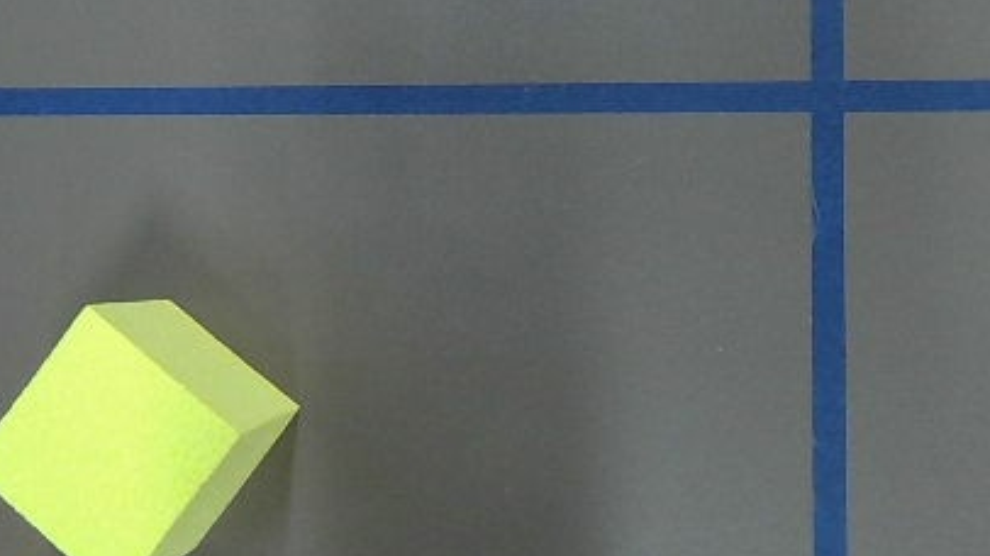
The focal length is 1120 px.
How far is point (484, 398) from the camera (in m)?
0.371
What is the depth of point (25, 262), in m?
0.402
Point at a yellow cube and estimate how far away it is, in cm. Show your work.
Position in the image: (140, 430)
Endpoints: (52, 543), (209, 334)
Span in the image = sqrt((209 - 52)^2 + (543 - 334)^2) = 261 px
True span: about 8.1 cm
Depth = focal length * true span / span in the image = 1120 * 8.1 / 261 = 34.8 cm
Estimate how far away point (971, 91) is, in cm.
35.4
